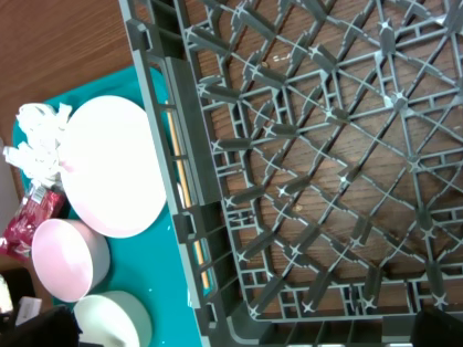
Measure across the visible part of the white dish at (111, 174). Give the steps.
Real size: about 18.4 cm
Opposite edges: (92, 99), (126, 237)
Apparent size = sqrt((126 - 92)^2 + (237 - 99)^2) = 142 px
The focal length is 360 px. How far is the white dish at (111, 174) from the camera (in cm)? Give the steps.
Distance from the camera = focal length * real size / apparent size = 360 * 18.4 / 142 = 46.6 cm
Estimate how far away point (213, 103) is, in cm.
40.5
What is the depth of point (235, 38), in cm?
38.5
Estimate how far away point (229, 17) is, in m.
0.388
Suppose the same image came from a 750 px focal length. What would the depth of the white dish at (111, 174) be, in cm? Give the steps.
Distance from the camera = focal length * real size / apparent size = 750 * 18.4 / 142 = 97.2 cm
